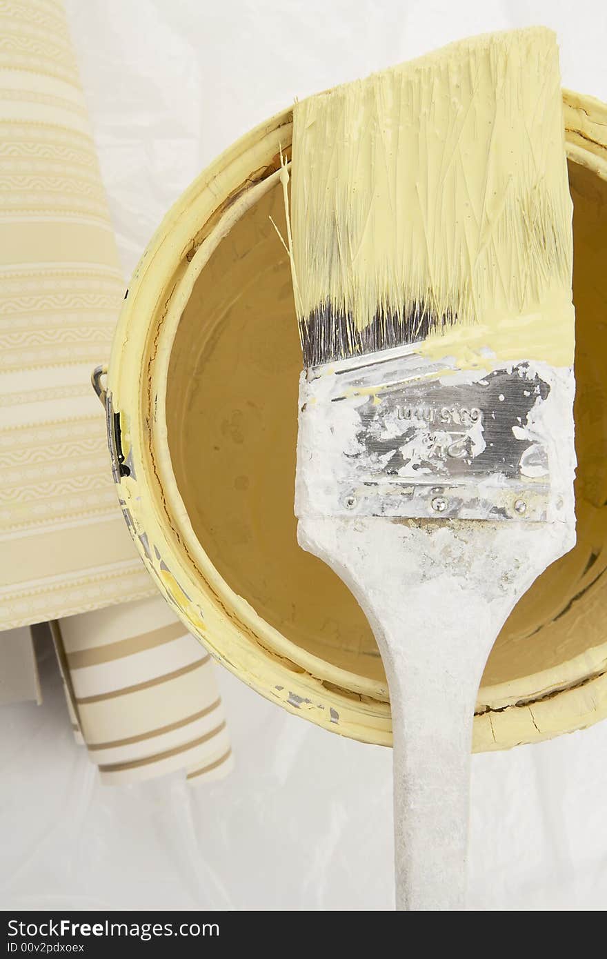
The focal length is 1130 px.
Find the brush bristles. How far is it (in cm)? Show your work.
Location: (432, 198)
Endpoints: (305, 364), (552, 36)
Size in the image = √((552 − 305)² + (364 − 36)²) = 411 px
Actual size ≈ 9.2 cm
Depth = focal length × actual size / size in the image = 1130 × 9.2 / 411 = 25.3 cm
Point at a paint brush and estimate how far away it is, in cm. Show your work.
Location: (436, 390)
Endpoints: (430, 907), (450, 48)
Size in the image = √((450 − 430)² + (907 − 48)²) = 859 px
Actual size ≈ 19.3 cm
Depth = focal length × actual size / size in the image = 1130 × 19.3 / 859 = 25.4 cm
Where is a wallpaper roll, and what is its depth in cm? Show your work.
Location: (143, 695)
Endpoints: (83, 614), (204, 779)
Size in the image = √((204 − 83)² + (779 − 614)²) = 205 px
Actual size ≈ 6.7 cm
Depth = focal length × actual size / size in the image = 1130 × 6.7 / 205 = 36.9 cm
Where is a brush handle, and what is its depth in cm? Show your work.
Location: (434, 663)
Endpoints: (434, 521), (434, 910)
Size in the image = 910 − 521 = 389 px
Actual size ≈ 8.7 cm
Depth = focal length × actual size / size in the image = 1130 × 8.7 / 389 = 25.3 cm
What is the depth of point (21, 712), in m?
0.437
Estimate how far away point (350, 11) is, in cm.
42.6
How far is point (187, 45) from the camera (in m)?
0.425
